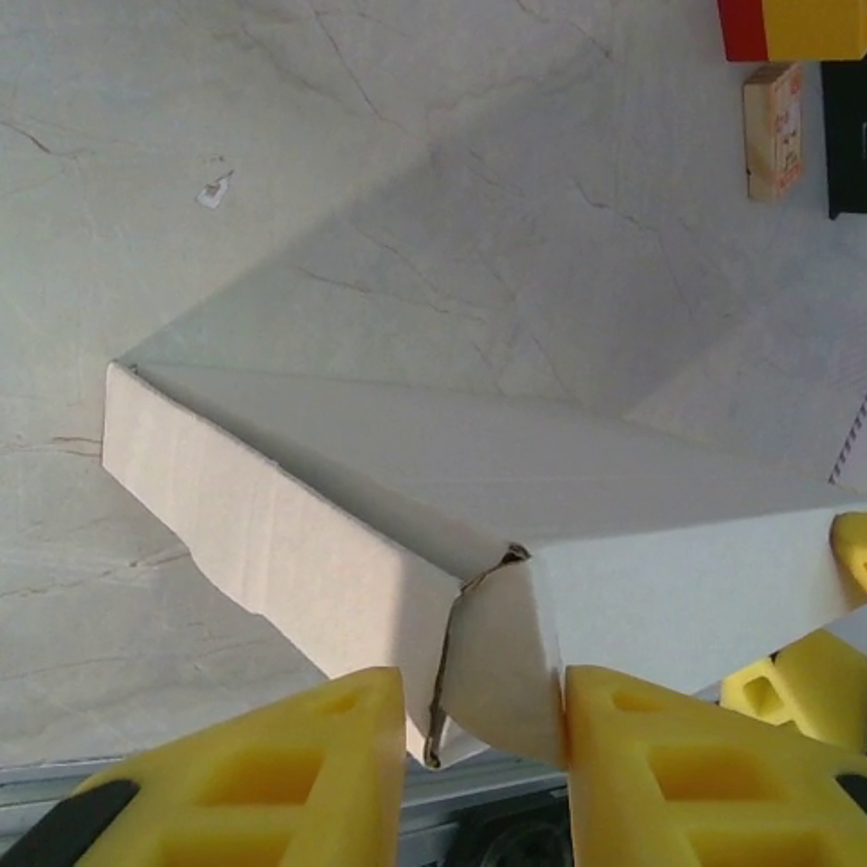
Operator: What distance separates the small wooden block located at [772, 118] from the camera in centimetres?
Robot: 32.8 cm
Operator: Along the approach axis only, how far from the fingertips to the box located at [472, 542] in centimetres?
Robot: 1.7 cm
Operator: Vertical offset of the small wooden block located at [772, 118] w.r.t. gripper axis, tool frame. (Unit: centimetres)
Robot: up 6.2 cm
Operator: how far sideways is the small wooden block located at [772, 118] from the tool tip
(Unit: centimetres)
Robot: right 13.8 cm
